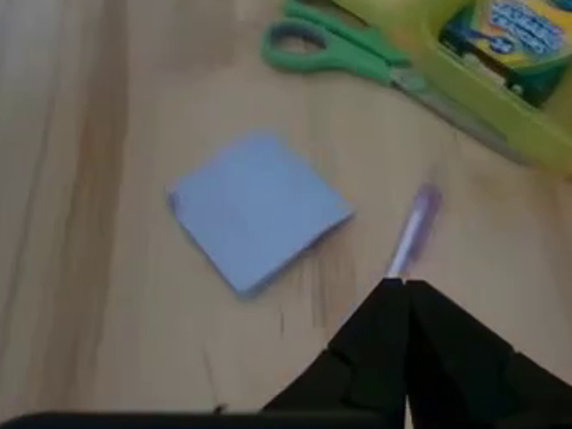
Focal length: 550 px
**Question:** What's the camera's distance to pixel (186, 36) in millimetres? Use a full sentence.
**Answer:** Pixel (186, 36) sits 380 millimeters from the camera.

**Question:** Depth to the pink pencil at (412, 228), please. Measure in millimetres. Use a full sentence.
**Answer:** The distance between the lens and the pink pencil at (412, 228) is 294 millimeters.

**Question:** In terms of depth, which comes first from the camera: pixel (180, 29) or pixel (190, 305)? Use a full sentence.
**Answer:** Comparing pixel (180, 29) with pixel (190, 305), the nearer to the camera is pixel (190, 305).

